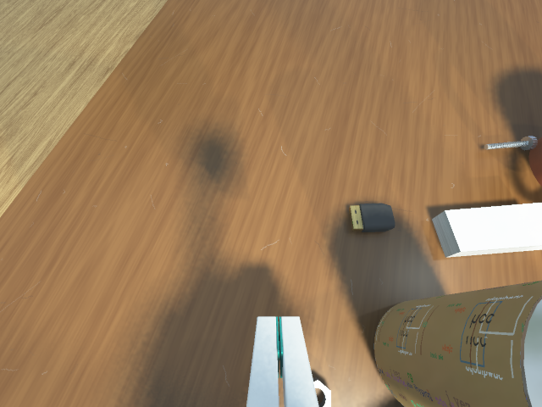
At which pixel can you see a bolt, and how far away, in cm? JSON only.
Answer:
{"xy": [522, 143], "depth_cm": 22.2}

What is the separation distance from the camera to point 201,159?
23.6cm

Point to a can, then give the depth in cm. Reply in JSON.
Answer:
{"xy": [464, 348], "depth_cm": 8.6}

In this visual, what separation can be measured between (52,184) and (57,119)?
131.0cm

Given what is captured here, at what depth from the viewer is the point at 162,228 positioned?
0.21 metres

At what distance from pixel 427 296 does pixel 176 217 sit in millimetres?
199

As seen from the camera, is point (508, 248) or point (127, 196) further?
point (127, 196)

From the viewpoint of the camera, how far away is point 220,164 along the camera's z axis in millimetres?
234

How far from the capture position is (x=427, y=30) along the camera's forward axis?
30.0 cm

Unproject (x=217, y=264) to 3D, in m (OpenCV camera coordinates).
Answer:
(-0.041, 0.046, 0.196)

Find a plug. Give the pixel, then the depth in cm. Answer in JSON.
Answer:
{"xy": [372, 217], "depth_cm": 19.5}

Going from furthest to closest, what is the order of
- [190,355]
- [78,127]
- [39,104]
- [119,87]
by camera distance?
1. [39,104]
2. [119,87]
3. [78,127]
4. [190,355]

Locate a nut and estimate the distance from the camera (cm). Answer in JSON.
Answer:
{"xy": [326, 393], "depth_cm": 15.3}

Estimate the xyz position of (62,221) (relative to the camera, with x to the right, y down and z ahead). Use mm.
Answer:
(-176, 15, 216)

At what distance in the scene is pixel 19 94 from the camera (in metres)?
1.28

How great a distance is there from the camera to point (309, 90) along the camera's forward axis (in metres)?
0.27

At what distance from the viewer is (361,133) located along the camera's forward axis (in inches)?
9.53

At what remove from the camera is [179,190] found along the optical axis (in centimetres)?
22.4

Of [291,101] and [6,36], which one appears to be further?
[6,36]

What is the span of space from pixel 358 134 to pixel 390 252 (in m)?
0.11

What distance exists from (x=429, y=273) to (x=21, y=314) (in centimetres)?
29.9

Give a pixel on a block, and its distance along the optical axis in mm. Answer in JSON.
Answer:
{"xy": [489, 230], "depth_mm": 181}
